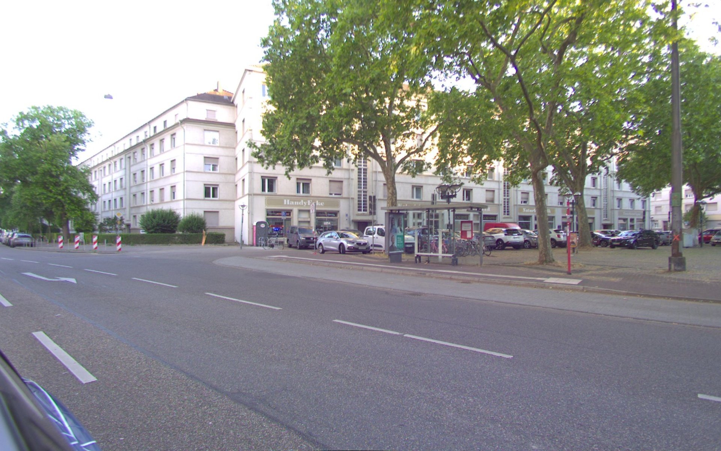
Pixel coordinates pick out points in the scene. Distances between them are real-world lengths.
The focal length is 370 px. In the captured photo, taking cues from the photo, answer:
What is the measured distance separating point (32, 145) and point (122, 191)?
15.2 meters

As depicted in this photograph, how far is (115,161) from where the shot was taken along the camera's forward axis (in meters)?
61.8

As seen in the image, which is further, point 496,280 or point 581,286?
point 496,280

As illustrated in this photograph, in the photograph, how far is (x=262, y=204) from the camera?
3613 centimetres

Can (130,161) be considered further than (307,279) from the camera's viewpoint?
Yes

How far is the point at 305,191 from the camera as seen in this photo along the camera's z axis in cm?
3868

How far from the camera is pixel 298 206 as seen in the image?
124 ft

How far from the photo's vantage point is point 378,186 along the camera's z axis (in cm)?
4178

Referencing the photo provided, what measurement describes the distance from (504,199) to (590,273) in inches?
1571

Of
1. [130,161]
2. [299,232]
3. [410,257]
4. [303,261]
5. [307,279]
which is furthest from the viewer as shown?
[130,161]

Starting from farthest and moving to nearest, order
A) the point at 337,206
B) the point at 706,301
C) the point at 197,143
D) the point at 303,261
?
the point at 197,143
the point at 337,206
the point at 303,261
the point at 706,301

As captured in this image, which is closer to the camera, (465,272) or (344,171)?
(465,272)

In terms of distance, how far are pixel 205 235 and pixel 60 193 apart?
23713 mm

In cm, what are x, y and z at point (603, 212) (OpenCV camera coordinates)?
(3940, -179, 5938)

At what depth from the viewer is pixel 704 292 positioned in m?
9.32

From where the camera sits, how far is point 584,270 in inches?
530

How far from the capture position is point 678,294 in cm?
923

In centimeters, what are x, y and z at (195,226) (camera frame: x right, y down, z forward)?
(-1542, 19, 3612)

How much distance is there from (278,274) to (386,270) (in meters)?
4.17

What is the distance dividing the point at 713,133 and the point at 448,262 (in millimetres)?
17940

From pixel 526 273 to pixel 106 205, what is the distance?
7275cm

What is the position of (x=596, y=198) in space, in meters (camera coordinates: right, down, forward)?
(37.90, -3.89, 58.63)

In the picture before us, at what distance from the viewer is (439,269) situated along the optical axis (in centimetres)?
1451
